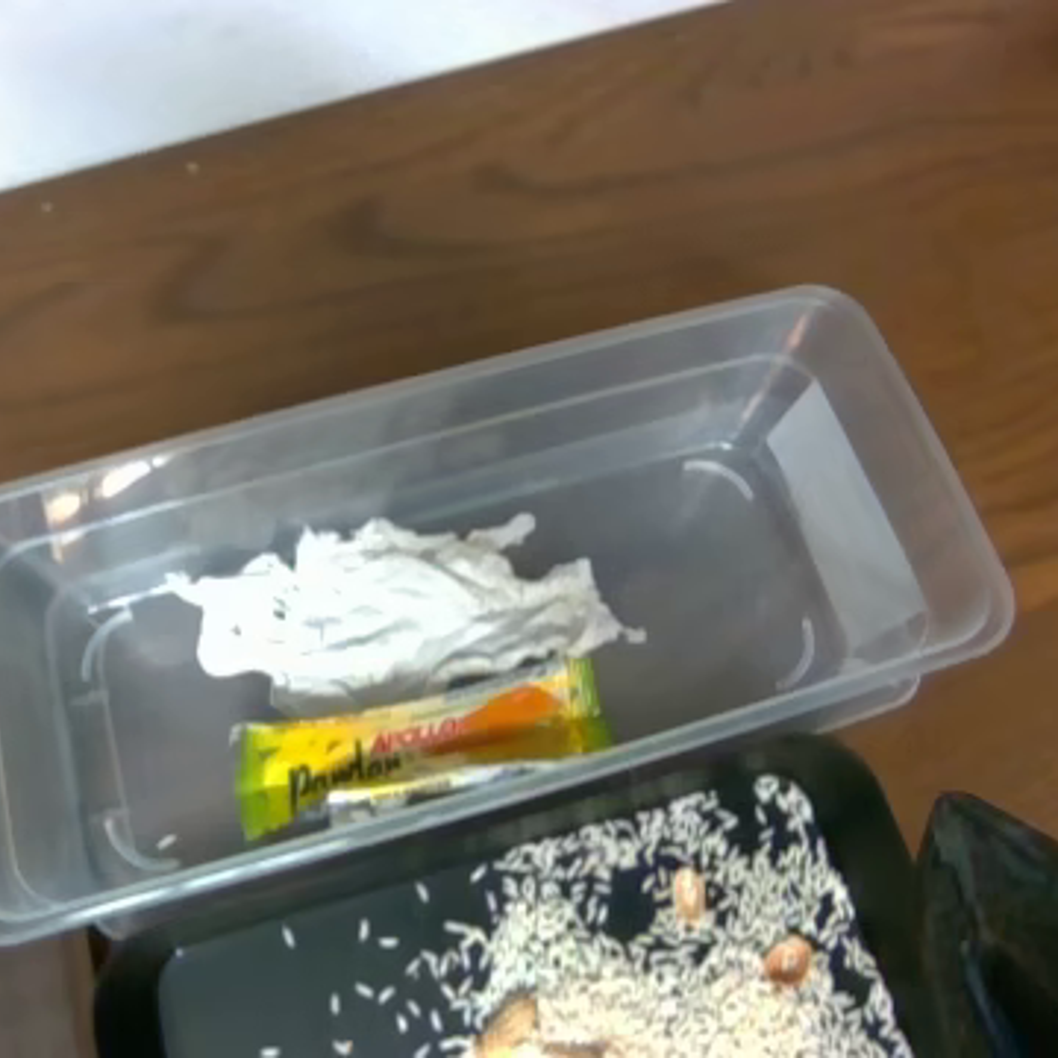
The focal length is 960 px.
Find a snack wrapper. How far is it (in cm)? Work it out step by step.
Pixel: (386, 750)
Endpoints: (235, 785), (595, 696)
Apparent size = √((595 − 235)² + (785 − 696)²) = 371 px
Actual size ≈ 13.5 cm
Distance from the camera = focal length × actual size / apparent size = 960 × 13.5 / 371 = 34.9 cm
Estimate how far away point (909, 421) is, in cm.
31.1
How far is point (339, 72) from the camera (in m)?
0.480
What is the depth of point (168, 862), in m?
0.348
